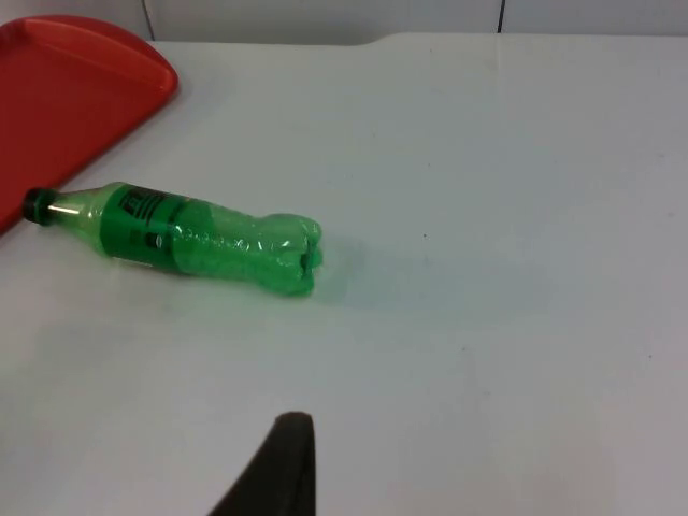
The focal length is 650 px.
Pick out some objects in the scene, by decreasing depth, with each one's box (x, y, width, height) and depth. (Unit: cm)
red plastic tray: [0, 16, 178, 216]; 67.8 cm
green plastic bottle: [23, 183, 298, 112]; 45.9 cm

